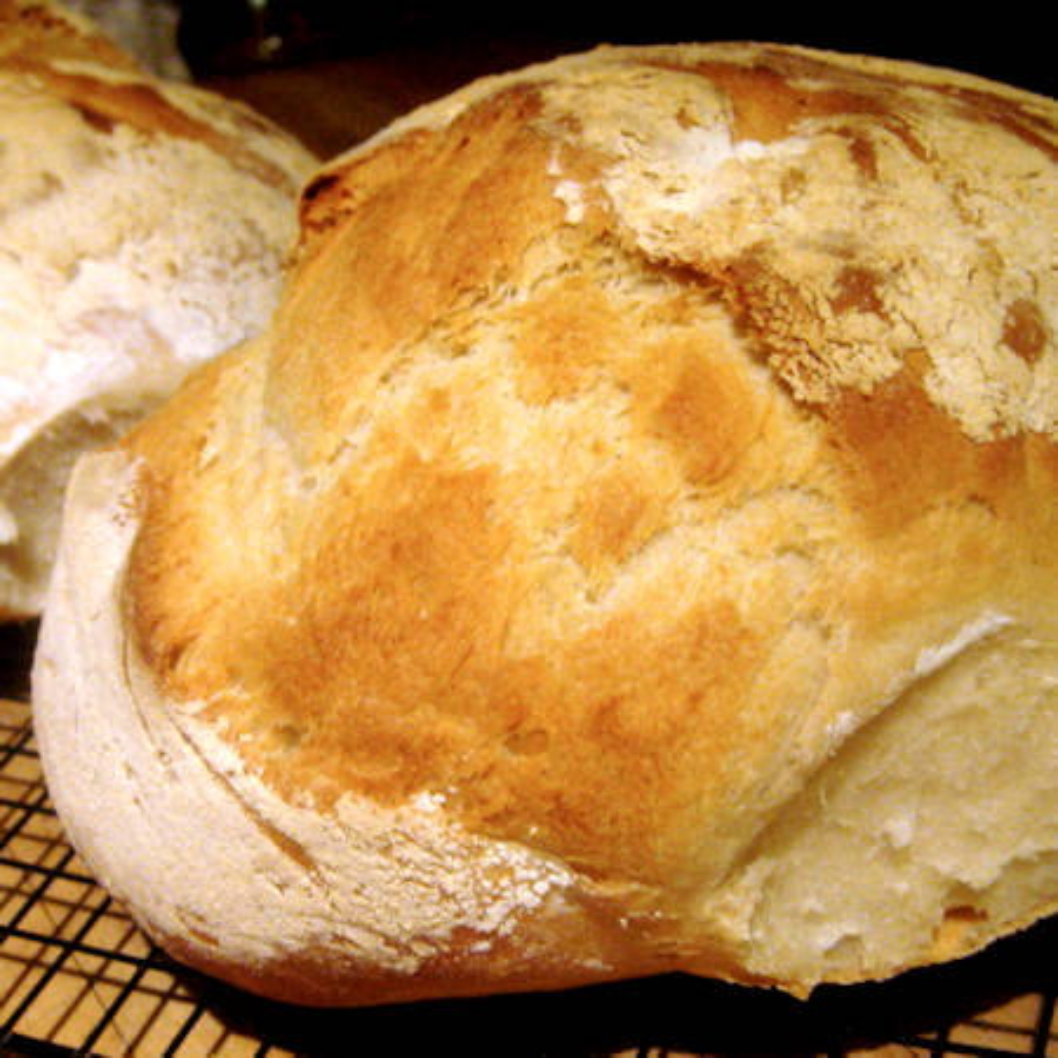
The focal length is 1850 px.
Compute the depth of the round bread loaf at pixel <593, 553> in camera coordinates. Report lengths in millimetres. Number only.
295

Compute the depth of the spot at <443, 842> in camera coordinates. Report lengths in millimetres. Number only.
299

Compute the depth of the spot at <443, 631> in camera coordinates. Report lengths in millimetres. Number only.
298

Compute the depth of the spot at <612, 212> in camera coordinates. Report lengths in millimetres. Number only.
306

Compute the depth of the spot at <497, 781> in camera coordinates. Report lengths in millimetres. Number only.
297

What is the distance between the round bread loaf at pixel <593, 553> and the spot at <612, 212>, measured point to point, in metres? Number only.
0.057

